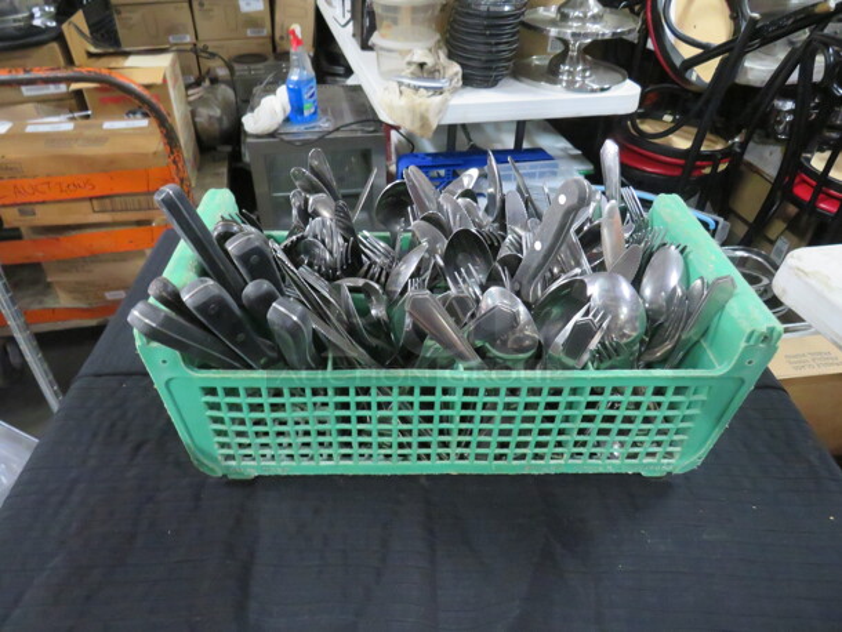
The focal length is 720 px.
Operator: For this image, determine the depth of the knife with black handle at (x=199, y=238). Give it in millimeters. No need to be exact. Leave out the unit.
Robot: 606
Operator: what depth is the surface at (x=610, y=469) at
Give it in millimeters. No need to be exact. Leave out the unit.
Robot: 689
Operator: The surface at (x=200, y=442) from the knife with black handle at (x=199, y=238), distance? Give it in millimeters. No need to be exact. Leave out the unit.
Robot: 191
Operator: How far off is the surface at (x=198, y=487) from whoever took this picture? Give it in millimeters. No need to be exact. Leave out the unit.
Robot: 682
Operator: What distance separates the surface at (x=692, y=353) from the camera? Give it in millimeters. No need to be exact. Leave out the unit.
Robot: 676
